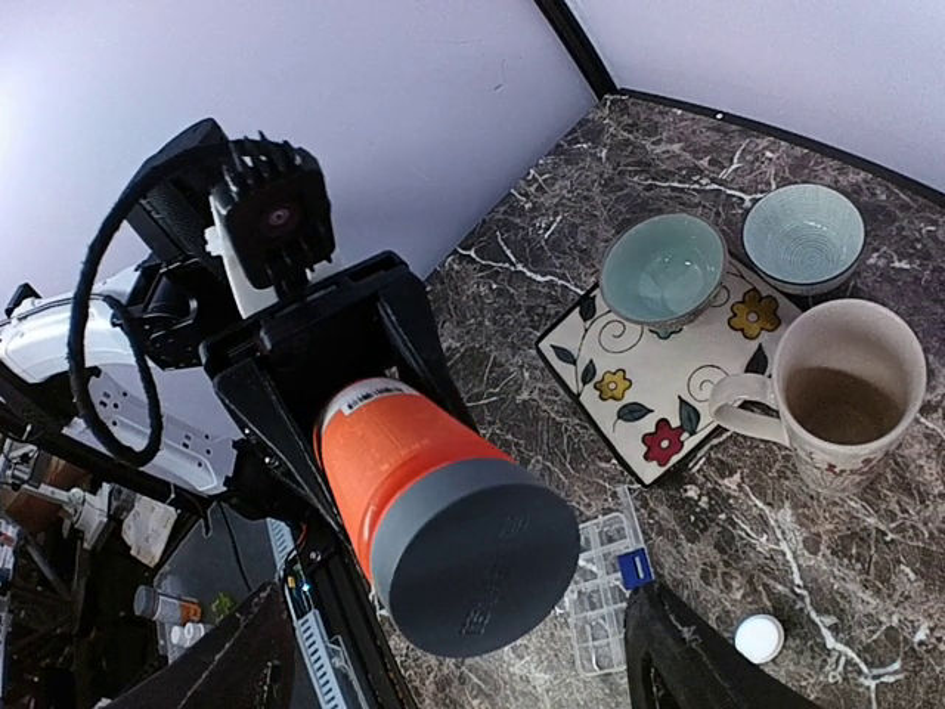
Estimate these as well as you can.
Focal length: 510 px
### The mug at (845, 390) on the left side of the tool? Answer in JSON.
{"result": false}

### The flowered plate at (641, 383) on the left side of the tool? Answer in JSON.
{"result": false}

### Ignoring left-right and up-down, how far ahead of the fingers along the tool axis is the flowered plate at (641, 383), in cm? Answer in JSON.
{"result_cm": 32.5}

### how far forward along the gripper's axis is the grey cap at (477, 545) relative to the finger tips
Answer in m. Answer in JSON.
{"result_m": 0.016}

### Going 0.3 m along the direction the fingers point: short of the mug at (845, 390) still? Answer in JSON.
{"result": false}

